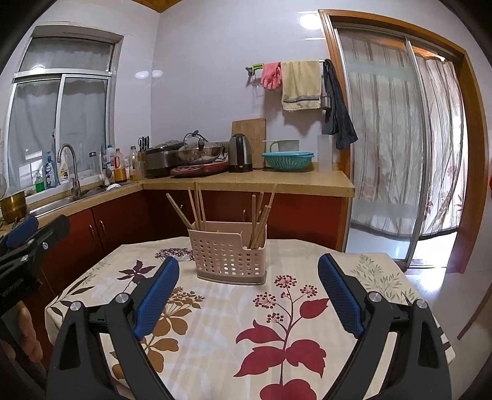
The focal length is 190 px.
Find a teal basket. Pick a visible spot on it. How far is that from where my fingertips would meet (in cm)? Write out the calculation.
Where the fingertips would meet: at (249, 259), depth ≈ 12.9 cm
Teal basket: at (287, 159), depth ≈ 97.2 cm
Forward = object depth - fingertip depth = 97.2 - 12.9 = 84.3 cm
Right of the fingertips ≈ 21.1 cm
Down from the fingertips ≈ -29.2 cm
Straight-line distance = √(forward² + right² + down²) = √(84.3² + 21.1² + (-29.2)²) = 91.7 cm
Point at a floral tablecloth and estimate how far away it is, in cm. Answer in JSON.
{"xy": [246, 326], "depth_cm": 32.4}
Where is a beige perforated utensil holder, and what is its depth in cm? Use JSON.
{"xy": [229, 256], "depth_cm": 43.4}
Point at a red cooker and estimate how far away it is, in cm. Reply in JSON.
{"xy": [201, 169], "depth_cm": 100.7}
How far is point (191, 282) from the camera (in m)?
0.460
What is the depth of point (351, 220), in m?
1.364
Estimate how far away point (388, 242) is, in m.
1.241
